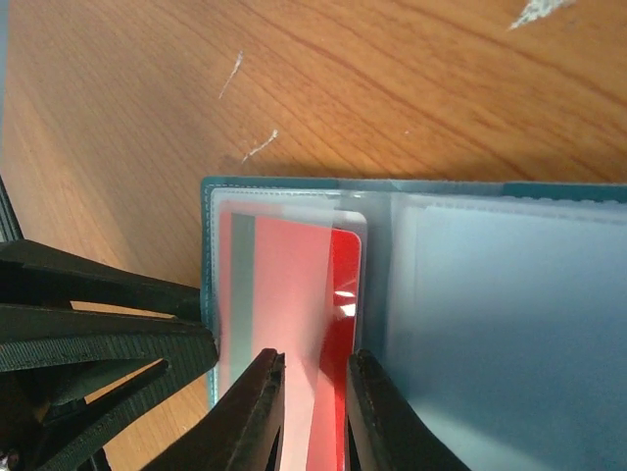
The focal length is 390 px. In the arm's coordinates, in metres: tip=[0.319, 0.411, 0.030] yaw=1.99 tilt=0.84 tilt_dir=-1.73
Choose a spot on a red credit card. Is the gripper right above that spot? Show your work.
Red credit card: at (288, 279)
Spot straight below the gripper: (339, 355)
Offset right in the picture ≈ -0.018 m
Offset up in the picture ≈ 0.019 m
Picture right, in the arm's axes = (cos(yaw), sin(yaw)) = (cos(1.99), sin(1.99)) = (-0.407, 0.913)
Picture up, in the arm's axes = (-sin(yaw), cos(yaw)) = (-0.913, -0.407)
Move = offset right × picture right + offset up × picture up = -0.018 × (-0.407, 0.913) + 0.019 × (-0.913, -0.407) = (-0.010, -0.024) m
Goal = tip + move = (0.319, 0.411) + (-0.010, -0.024) = (0.309, 0.387) m
Distance to move = √((-0.010)² + (-0.024)²) = 0.026 m
Lined up (within 0.02 m)? 0.026 ≥ 0.02, so no
